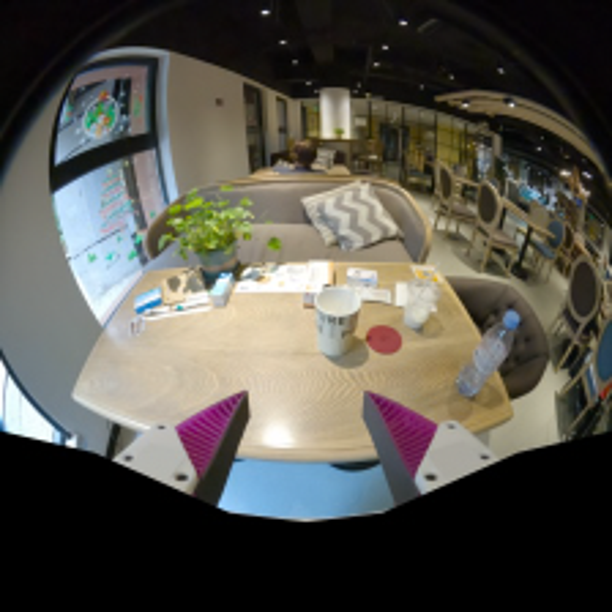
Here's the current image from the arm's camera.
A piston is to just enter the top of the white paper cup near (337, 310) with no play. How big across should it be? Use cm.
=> 8.3 cm.
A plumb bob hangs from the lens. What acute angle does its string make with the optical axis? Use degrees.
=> 49°.
